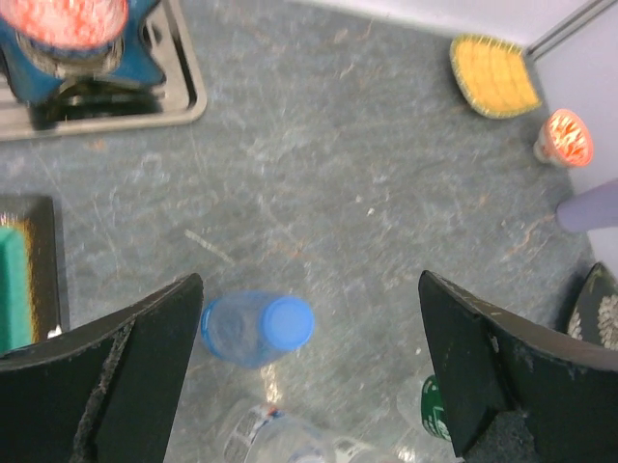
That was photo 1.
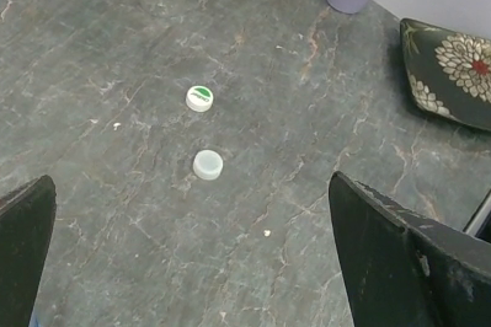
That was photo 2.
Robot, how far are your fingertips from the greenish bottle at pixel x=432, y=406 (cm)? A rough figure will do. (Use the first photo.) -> 32
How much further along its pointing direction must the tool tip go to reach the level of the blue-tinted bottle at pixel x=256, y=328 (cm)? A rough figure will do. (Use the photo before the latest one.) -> 2
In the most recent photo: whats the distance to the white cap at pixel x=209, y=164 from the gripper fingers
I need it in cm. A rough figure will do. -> 38
